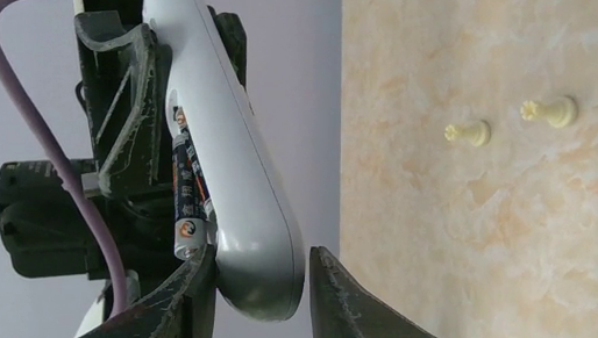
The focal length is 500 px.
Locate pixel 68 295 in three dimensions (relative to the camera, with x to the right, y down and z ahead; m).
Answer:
(-0.333, 0.183, 0.701)

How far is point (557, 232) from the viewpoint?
403 millimetres

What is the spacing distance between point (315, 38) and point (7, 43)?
18.18 inches

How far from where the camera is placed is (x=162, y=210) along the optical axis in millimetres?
288

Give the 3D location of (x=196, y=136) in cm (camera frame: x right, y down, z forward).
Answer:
(-3.1, -1.0, 14.9)

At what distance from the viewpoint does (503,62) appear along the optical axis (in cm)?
46.6

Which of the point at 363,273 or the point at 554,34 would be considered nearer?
the point at 554,34

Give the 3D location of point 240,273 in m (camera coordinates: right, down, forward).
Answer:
(-0.015, 0.027, 0.129)

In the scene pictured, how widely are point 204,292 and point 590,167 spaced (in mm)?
356

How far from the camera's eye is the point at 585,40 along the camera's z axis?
386 mm

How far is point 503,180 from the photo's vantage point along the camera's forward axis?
46.3 centimetres

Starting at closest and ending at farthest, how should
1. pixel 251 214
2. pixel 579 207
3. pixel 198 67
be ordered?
1. pixel 251 214
2. pixel 198 67
3. pixel 579 207

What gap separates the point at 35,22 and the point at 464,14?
1.874 feet

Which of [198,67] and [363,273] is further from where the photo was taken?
[363,273]

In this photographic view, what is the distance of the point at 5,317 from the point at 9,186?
50.8cm

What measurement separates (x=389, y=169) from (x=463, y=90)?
0.164 meters

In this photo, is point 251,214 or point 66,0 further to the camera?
point 66,0

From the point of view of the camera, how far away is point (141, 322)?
87mm

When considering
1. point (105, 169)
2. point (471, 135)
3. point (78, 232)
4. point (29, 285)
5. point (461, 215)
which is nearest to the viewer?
point (105, 169)

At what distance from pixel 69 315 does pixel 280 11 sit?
0.568m

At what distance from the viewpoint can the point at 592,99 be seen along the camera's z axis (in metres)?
0.379

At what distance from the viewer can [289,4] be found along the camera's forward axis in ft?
2.710

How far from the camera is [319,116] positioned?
0.837m
